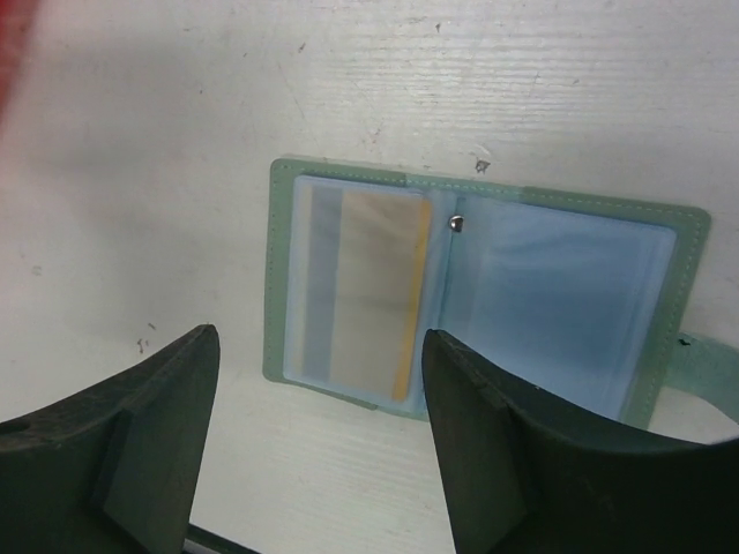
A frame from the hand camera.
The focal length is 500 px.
> Locate the grey-green card holder and estimate the distance from the camera (centimeters).
column 277, row 290, 23cm
> Can you see a tan-gold card?
yes
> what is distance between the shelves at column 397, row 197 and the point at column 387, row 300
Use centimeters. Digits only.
no shelves visible
